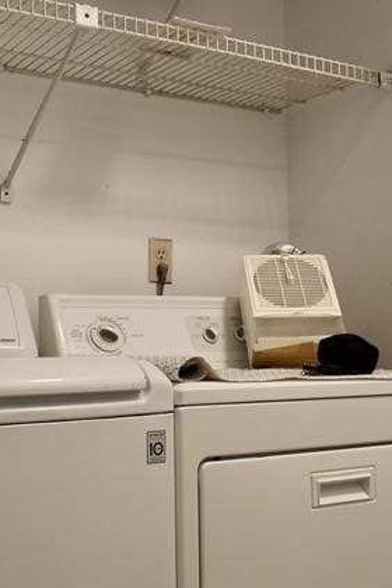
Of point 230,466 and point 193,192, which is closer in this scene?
point 230,466

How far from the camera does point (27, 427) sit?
1.11m

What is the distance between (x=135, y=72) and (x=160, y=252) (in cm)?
45

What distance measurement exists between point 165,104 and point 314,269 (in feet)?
2.11

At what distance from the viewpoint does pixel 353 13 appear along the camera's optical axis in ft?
7.15

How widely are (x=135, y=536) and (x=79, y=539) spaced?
0.31ft

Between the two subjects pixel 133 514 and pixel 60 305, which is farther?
pixel 60 305

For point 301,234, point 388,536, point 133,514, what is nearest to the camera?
point 133,514

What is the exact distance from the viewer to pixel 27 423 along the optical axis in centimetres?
111

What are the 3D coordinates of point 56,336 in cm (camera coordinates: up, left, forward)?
(-9, 28, 160)

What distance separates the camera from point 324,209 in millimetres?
2249

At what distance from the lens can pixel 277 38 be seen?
2394 mm

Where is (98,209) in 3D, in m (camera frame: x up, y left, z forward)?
(0.21, 0.24, 2.02)

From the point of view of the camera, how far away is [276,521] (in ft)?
4.39

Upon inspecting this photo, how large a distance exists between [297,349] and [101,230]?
0.62 m

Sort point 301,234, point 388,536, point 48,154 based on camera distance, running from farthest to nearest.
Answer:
point 301,234, point 48,154, point 388,536

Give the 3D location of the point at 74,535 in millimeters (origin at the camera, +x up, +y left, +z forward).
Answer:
(-354, 178, 1136)

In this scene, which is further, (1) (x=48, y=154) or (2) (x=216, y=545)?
(1) (x=48, y=154)

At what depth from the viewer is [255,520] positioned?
4.31ft

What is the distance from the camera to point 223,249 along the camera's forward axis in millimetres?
2225

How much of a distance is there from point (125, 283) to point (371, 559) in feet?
3.05

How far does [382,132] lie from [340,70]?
18cm

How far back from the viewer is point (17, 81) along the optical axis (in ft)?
6.29
